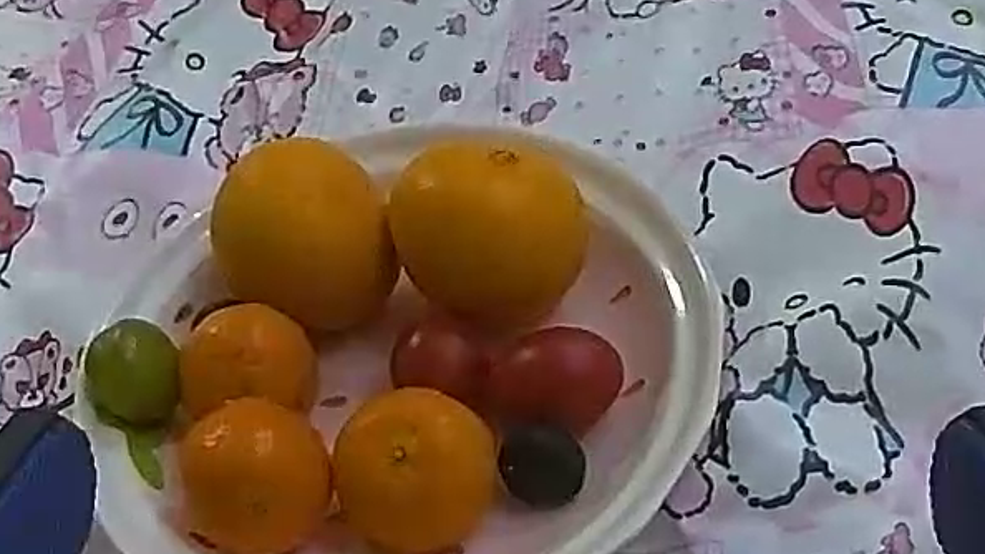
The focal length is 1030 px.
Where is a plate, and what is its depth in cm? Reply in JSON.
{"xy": [639, 292], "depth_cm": 31.5}
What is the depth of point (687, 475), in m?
0.263
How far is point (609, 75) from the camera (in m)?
0.399
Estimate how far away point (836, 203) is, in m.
0.320
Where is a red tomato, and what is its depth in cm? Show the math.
Location: (556, 374)
Edges: (495, 362), (619, 393)
Apparent size = sqrt((619 - 495)^2 + (393 - 362)^2) = 128 px
Real size ≈ 3.6 cm
Distance from the camera = focal length * real size / apparent size = 1030 * 3.6 / 128 = 29.0 cm
